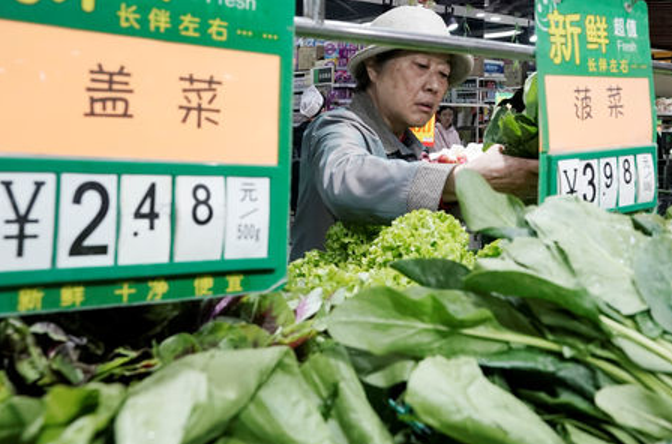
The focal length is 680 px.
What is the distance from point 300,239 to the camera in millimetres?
2192

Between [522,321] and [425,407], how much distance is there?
22 centimetres

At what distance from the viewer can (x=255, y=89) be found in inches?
33.0

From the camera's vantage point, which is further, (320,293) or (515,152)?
(515,152)

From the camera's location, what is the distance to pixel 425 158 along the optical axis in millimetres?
2535

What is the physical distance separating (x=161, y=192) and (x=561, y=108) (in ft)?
2.31

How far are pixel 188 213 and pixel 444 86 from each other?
1605 millimetres

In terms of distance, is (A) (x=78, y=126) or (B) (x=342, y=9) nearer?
(A) (x=78, y=126)

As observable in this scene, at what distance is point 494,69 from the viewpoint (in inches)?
388

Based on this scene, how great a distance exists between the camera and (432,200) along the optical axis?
1564 mm

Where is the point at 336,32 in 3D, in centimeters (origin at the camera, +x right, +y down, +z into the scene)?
(0, -29, 102)

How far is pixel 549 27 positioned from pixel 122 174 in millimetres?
752

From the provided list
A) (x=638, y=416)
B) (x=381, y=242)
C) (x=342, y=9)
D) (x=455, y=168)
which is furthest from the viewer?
(x=342, y=9)

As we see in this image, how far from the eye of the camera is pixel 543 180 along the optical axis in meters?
1.12

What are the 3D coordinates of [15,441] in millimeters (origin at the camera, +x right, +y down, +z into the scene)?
(-272, 187, 654)

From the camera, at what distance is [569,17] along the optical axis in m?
1.16

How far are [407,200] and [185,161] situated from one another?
84cm

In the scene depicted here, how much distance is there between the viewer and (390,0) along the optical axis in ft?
35.8

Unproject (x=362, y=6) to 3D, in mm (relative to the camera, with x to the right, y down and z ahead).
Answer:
(458, -3751, 11597)

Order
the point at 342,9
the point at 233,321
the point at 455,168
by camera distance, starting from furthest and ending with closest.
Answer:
the point at 342,9
the point at 455,168
the point at 233,321

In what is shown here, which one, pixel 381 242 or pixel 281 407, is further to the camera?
pixel 381 242

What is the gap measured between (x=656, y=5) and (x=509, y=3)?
2345 mm

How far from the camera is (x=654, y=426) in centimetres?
69
